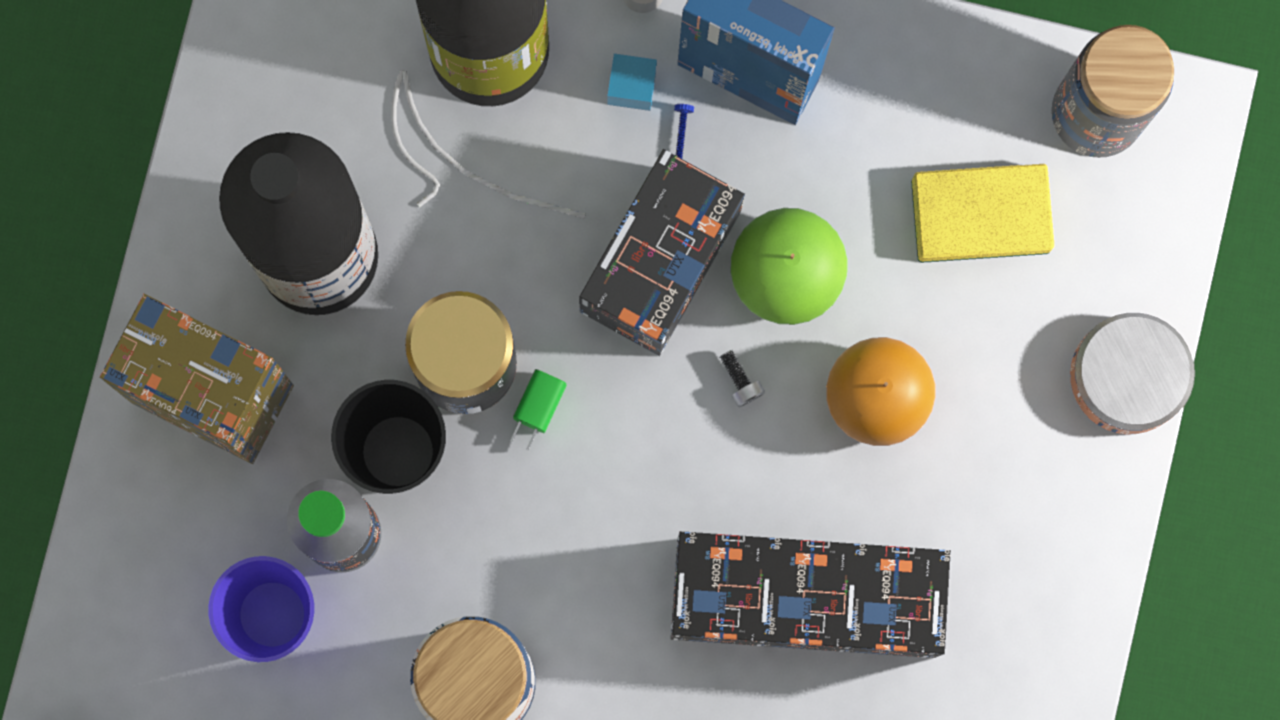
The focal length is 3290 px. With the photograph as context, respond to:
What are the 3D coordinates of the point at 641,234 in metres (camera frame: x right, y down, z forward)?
(0.001, -0.088, 2.304)

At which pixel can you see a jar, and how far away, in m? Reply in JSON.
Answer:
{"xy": [1113, 91], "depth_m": 2.247}

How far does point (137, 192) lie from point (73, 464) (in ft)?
2.603

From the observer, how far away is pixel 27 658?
233.8cm

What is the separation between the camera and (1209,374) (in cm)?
309.8

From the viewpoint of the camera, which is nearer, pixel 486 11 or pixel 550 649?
pixel 486 11

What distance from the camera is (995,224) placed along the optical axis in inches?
92.89

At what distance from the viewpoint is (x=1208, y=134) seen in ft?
7.856

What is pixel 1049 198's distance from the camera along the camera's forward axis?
93.05 inches

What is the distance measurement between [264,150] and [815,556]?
0.481 m

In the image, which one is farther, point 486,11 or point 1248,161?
point 1248,161

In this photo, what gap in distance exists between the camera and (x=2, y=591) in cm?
306.1

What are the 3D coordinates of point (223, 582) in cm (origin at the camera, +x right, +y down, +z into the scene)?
(-28.8, 15.4, 227.4)

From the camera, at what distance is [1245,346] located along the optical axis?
10.177ft

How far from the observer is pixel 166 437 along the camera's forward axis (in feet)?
7.739

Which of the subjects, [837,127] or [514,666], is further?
[837,127]

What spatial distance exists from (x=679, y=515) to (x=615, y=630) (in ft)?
0.309

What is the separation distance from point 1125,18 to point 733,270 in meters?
0.942
